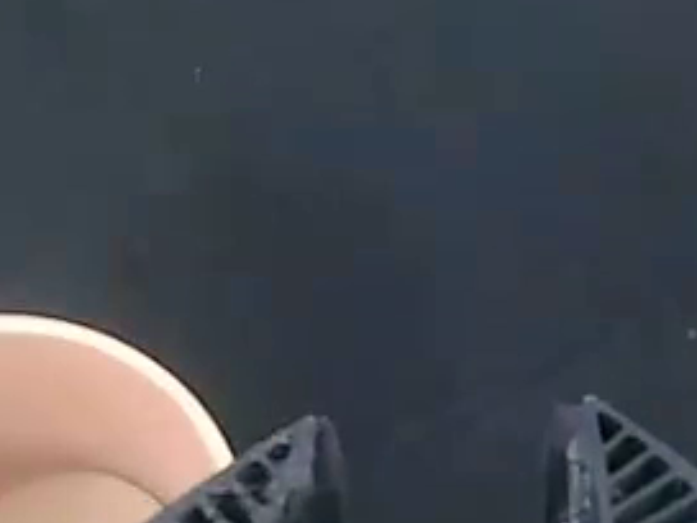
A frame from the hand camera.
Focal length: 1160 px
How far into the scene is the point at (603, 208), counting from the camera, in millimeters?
305 millimeters
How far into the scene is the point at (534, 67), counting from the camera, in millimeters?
313 millimeters
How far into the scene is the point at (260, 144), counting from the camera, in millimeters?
300 millimeters
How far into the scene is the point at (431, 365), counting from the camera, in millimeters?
289 millimeters
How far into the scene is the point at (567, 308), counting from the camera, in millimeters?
296 millimeters
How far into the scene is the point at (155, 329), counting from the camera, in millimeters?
285 millimeters
